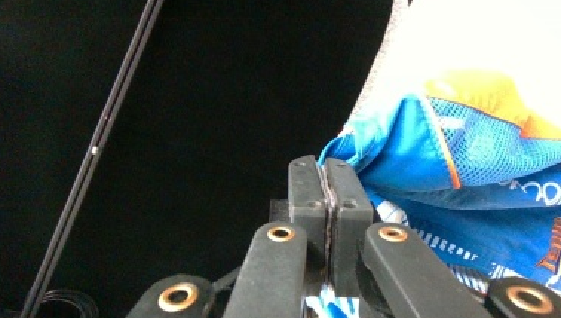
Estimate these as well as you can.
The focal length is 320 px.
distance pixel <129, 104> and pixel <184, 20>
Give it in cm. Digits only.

30.8

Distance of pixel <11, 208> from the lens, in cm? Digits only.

96.7

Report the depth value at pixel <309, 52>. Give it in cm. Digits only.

117.3

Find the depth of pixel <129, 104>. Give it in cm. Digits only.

100.0

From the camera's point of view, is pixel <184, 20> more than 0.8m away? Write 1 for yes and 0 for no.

1

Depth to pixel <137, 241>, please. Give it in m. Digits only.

1.156

